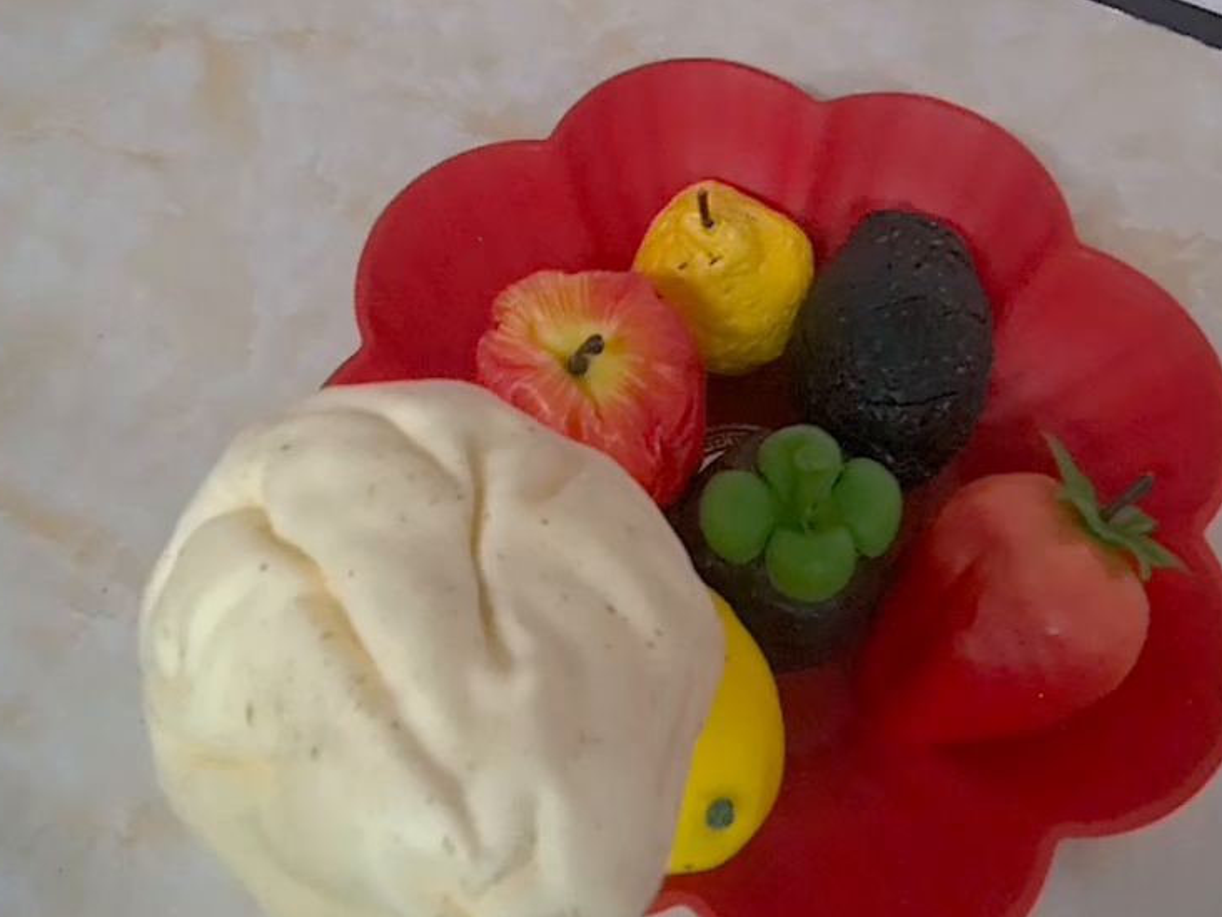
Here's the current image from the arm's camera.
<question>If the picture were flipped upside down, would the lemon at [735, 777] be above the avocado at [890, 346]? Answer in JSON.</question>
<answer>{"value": "yes"}</answer>
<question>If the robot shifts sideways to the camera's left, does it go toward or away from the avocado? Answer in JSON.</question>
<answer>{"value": "away from"}</answer>
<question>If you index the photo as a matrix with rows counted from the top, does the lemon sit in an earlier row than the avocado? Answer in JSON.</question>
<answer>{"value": "no"}</answer>
